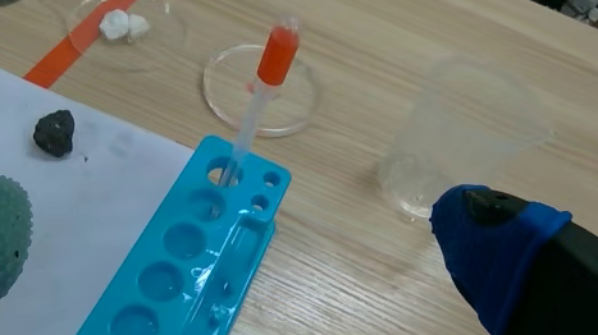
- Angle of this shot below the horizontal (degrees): 51
